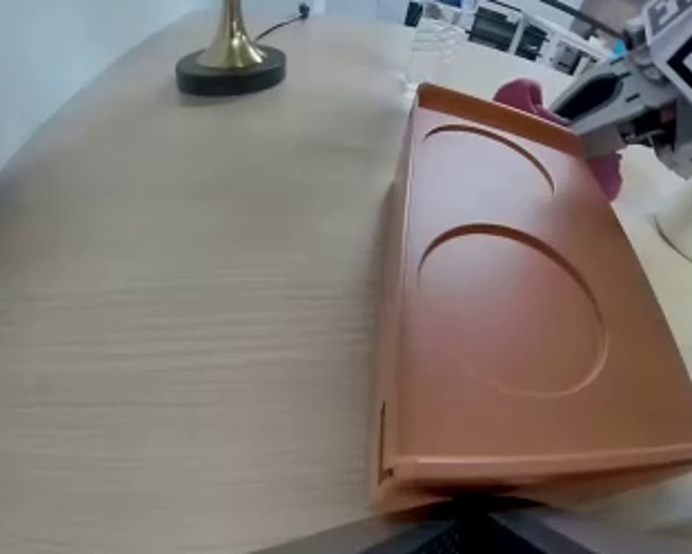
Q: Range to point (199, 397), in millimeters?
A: 159 millimeters
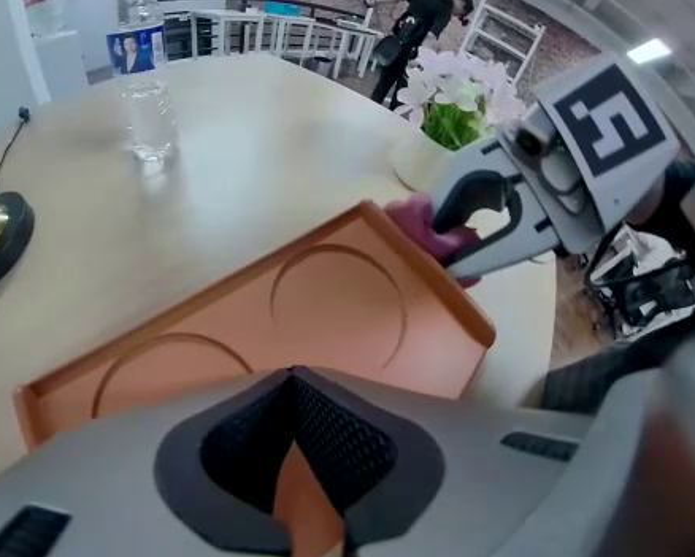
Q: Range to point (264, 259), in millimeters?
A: 128 millimeters
